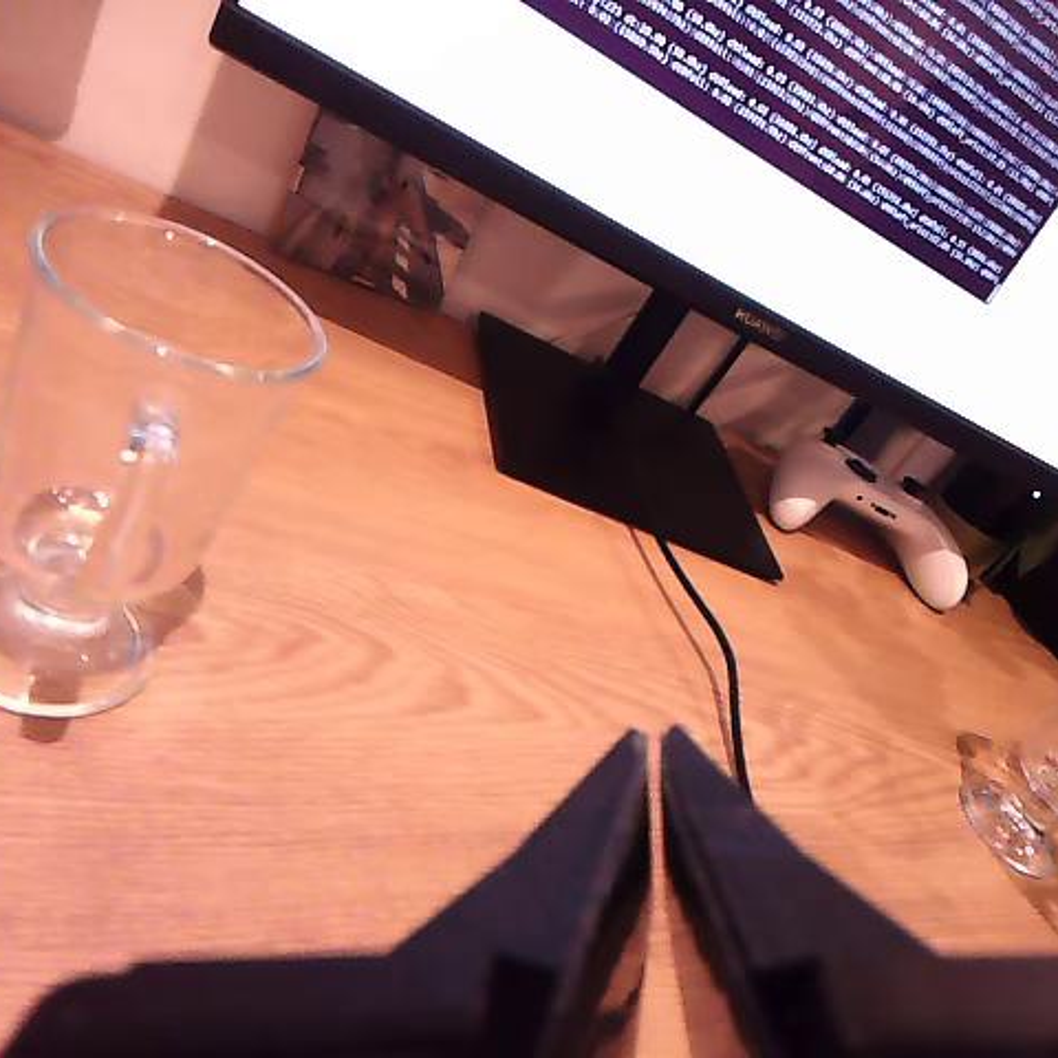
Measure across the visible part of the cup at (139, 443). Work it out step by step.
Physical size: about 12.6 cm
Endpoints: (69, 717), (194, 232)
Size in the image = sqrt((194 - 69)^2 + (717 - 232)^2) = 501 px
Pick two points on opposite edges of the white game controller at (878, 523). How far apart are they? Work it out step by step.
Physical size: about 15.2 cm
Endpoints: (776, 469), (967, 570)
Size in the image = sqrt((967 - 776)^2 + (570 - 469)^2) = 216 px
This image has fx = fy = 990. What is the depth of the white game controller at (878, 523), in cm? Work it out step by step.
Distance from the camera = focal length * physical size / size in the image = 990 * 15.2 / 216 = 69.7 cm
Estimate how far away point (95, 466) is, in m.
0.208
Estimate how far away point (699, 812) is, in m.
0.105
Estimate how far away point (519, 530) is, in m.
0.455
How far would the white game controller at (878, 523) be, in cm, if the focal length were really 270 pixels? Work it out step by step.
Distance from the camera = focal length * physical size / size in the image = 270 * 15.2 / 216 = 19.0 cm
